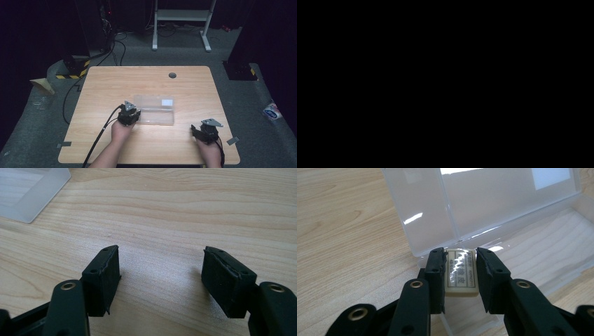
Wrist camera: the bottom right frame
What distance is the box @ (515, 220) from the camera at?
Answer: 0.16 m
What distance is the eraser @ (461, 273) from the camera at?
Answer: 0.10 m
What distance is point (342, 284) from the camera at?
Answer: 0.13 m
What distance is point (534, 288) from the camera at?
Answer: 0.07 m
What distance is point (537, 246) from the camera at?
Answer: 0.16 m
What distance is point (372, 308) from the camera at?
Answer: 0.06 m
